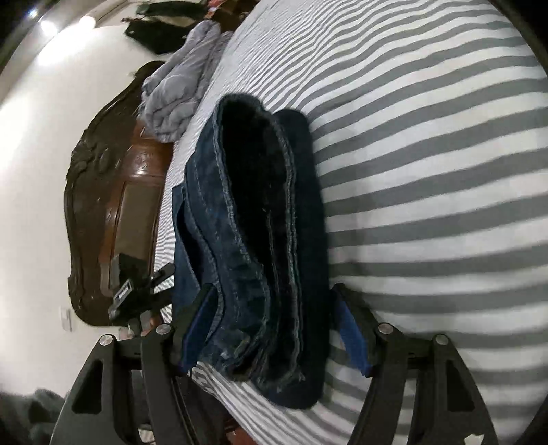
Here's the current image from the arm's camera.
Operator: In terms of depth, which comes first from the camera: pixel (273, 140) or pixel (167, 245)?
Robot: pixel (273, 140)
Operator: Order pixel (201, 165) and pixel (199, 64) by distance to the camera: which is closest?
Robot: pixel (201, 165)
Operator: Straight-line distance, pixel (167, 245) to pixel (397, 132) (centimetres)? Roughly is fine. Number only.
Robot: 75
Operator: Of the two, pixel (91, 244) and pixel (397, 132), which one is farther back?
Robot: pixel (91, 244)
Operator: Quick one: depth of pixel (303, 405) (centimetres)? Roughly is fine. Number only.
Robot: 10
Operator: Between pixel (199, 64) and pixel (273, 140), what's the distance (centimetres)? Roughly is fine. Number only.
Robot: 108
